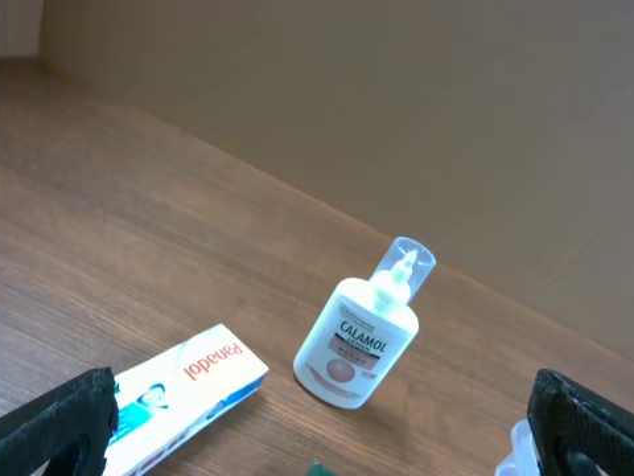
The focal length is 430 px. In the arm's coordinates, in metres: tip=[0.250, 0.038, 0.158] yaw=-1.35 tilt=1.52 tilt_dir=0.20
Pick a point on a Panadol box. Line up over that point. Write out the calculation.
Panadol box: pixel (186, 381)
Where the gripper would land: below the image
Error right in the image ≈ -0.024 m
Error up in the image ≈ 0.112 m
Image right, in the arm's axes = (cos(yaw), sin(yaw)) = (cos(-1.35), sin(-1.35)) = (0.219, -0.976)
Image up, in the arm's axes = (-sin(yaw), cos(yaw)) = (0.976, 0.219)
Move = error right × image right + error up × image up = -0.024 × (0.219, -0.976) + 0.112 × (0.976, 0.219) = (0.104, 0.048) m
New position = tip + move = (0.250, 0.038) + (0.104, 0.048) = (0.354, 0.086) m
Distance to move = √(0.104² + 0.048²) = 0.115 m
Lined up before moving (within 0.02 m)? 0.115 ≥ 0.02, so no
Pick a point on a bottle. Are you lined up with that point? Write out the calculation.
Bottle: pixel (363, 340)
Where the gripper would land: below the image
Error right in the image ≈ 0.075 m
Error up in the image ≈ 0.152 m
Image right, in the arm's axes = (cos(yaw), sin(yaw)) = (cos(-1.35), sin(-1.35)) = (0.219, -0.976)
Image up, in the arm's axes = (-sin(yaw), cos(yaw)) = (0.976, 0.219)
Move = error right × image right + error up × image up = 0.075 × (0.219, -0.976) + 0.152 × (0.976, 0.219) = (0.165, -0.040) m
New position = tip + move = (0.250, 0.038) + (0.165, -0.040) = (0.415, -0.002) m
Distance to move = √(0.165² + (-0.040)²) = 0.170 m
Lined up (within 0.02 m)? 0.170 ≥ 0.02, so no
